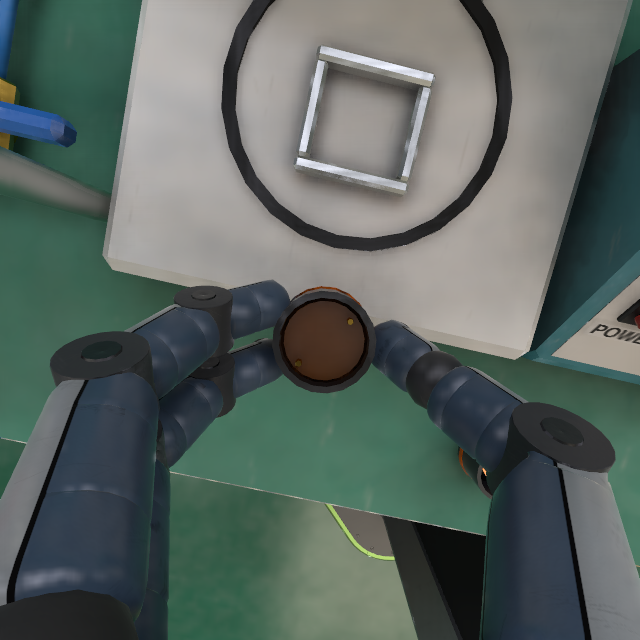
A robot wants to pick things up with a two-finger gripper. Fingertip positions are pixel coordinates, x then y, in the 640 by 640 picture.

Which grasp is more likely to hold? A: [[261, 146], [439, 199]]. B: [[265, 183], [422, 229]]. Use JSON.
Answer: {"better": "A", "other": "misses"}

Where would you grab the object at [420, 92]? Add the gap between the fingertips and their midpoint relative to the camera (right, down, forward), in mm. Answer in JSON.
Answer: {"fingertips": [[280, 106], [442, 145]], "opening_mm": 76, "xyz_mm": [19, -88, 161]}

